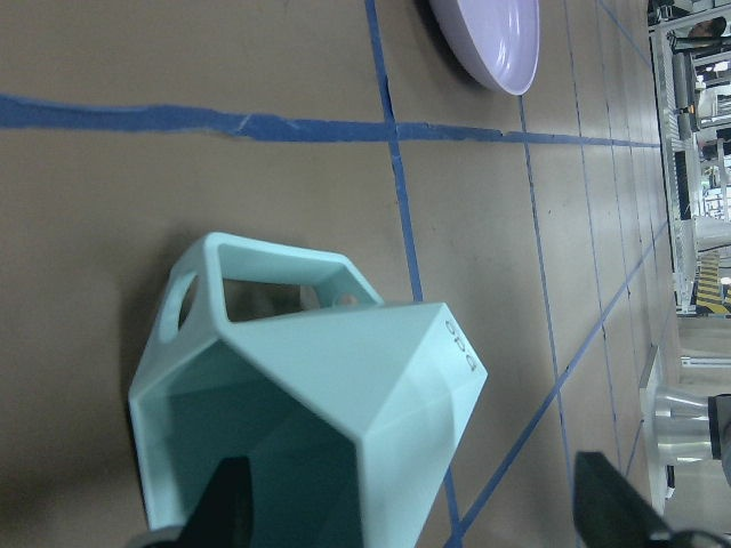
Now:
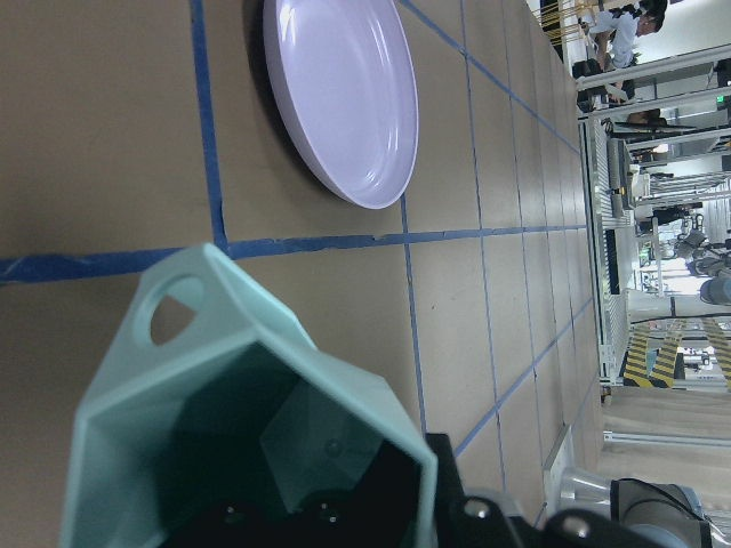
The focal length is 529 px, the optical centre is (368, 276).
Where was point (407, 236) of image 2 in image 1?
[525, 136]
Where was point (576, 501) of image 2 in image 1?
[672, 418]
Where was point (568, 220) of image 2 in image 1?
[645, 138]
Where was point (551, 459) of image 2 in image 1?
[645, 378]
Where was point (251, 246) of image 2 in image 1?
[412, 128]
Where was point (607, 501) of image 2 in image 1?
[704, 417]
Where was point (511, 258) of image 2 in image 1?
[604, 171]
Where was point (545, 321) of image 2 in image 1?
[633, 240]
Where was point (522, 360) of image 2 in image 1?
[618, 276]
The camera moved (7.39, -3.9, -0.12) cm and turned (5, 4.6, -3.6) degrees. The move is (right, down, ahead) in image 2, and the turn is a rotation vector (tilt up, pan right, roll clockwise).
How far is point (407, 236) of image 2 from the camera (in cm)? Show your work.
In image 1: (525, 136)
Lens distortion: small
Corrected for the turn = (525, 136) rotated by (-5, -4.6, 3.6) degrees = (484, 195)
Disparity in x = 484 - 407 = 77 px
Pixels from centre = 484 - 368 = 116 px
Depth = (focal length * move right - pixels from centre * move ahead) / disparity = (529 * 7.39 - 116 * (-0.12)) / 77 = (3909.31 - (-13.92)) / 77 = 3923.23 / 77 = 51.0 cm
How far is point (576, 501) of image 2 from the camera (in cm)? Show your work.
In image 1: (672, 418)
Lens distortion: small
Corrected for the turn = (672, 418) rotated by (-5, -4.6, 3.6) degrees = (615, 479)
Disparity in x = 615 - 576 = 39 px
Pixels from centre = 615 - 368 = 247 px
Depth = (focal length * move right - pixels from centre * move ahead) / disparity = (529 * 7.39 - 247 * (-0.12)) / 39 = (3909.31 - (-29.64)) / 39 = 3938.95 / 39 = 101.0 cm
